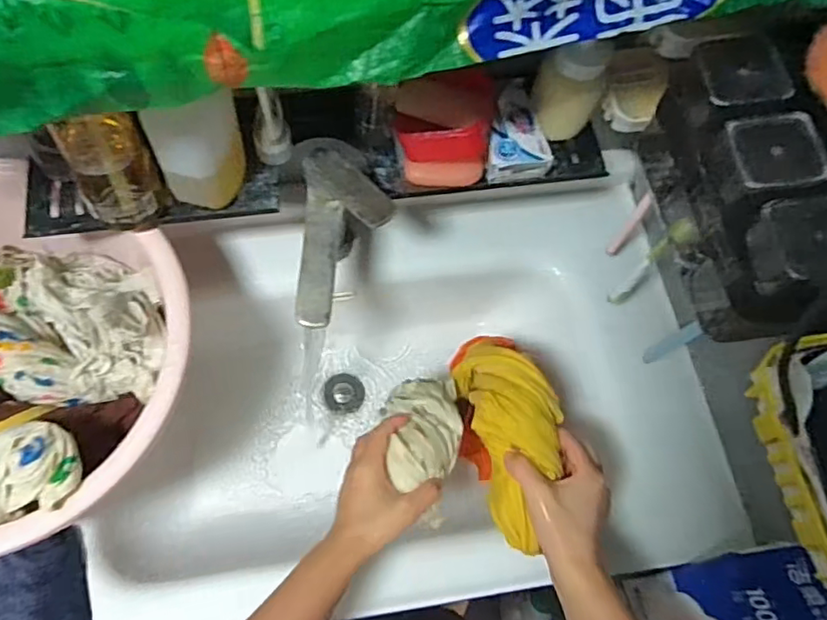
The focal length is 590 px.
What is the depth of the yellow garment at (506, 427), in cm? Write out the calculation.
Endpoints: (498, 337), (531, 556)
Actual size ≈ 21.7 cm
Apparent size = √((531 − 498)² + (556 − 337)²) = 221 px
Distance = focal length × actual size ÷ apparent size = 590 × 21.7 ÷ 221 = 57.9 cm
